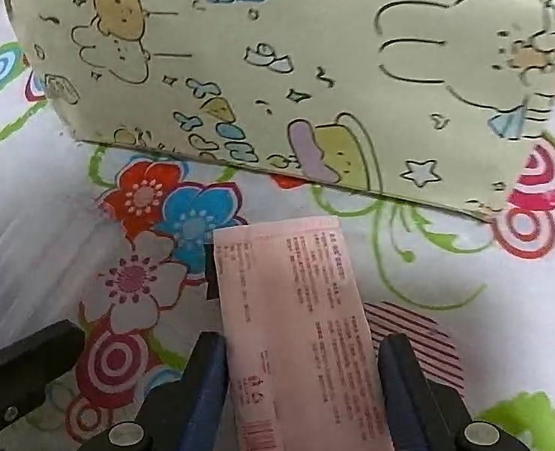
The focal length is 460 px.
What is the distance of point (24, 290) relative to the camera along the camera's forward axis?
0.450 feet

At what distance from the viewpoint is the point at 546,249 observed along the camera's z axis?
0.159 meters

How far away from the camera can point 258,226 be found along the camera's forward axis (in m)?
0.142

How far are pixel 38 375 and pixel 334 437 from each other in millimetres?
84

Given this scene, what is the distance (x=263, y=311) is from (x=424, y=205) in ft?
0.278

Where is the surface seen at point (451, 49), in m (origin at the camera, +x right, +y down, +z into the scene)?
(0.046, -0.047, 0.111)

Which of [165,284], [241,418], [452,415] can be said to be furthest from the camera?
[165,284]

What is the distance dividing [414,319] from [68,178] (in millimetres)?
157

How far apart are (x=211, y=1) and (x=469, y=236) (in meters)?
0.123

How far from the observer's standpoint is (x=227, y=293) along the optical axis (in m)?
0.128

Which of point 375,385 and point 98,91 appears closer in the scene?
point 375,385

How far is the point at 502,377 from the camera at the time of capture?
0.132m

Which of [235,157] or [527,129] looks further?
[235,157]

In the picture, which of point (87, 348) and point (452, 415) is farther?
point (87, 348)

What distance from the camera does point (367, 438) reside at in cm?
10.4

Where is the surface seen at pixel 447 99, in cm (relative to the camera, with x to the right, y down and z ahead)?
(4.9, -3.7, 12.5)

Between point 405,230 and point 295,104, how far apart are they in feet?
0.206

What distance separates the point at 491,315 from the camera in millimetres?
145

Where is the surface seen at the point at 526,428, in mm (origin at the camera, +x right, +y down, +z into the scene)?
(78, 65, 121)

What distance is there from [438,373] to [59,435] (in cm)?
12.5

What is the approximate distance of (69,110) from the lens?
0.182m

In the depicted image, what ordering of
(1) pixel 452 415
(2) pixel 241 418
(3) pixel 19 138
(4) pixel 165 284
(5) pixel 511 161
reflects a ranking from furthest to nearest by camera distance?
(3) pixel 19 138, (4) pixel 165 284, (5) pixel 511 161, (2) pixel 241 418, (1) pixel 452 415

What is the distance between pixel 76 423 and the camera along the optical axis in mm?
132
